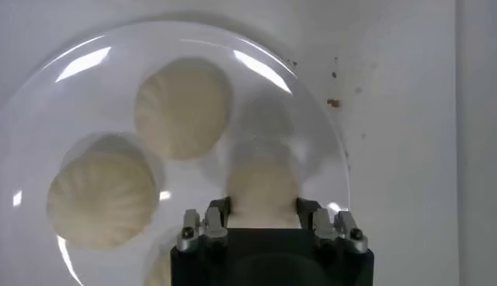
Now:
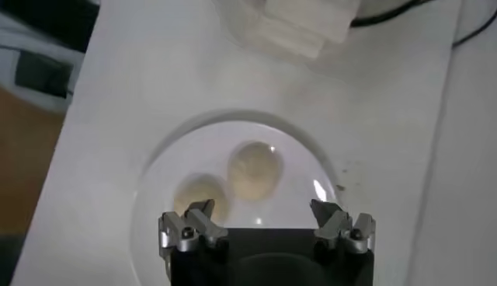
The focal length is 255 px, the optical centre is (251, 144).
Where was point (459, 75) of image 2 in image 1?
out of view
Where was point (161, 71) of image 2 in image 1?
out of view
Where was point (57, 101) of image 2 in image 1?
out of view
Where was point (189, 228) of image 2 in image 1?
on the gripper
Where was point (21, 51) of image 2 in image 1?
out of view
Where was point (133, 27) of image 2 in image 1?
out of view
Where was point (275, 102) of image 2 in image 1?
out of view
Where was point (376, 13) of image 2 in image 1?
out of view
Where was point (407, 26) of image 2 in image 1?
out of view
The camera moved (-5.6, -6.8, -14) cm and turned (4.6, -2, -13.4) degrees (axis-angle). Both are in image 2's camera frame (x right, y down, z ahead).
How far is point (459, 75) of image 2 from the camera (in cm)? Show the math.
In image 1: out of view, so can't triangulate
Depth ~ 42.8 cm
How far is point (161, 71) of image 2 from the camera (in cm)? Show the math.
In image 1: out of view, so can't triangulate
Depth ~ 38.2 cm
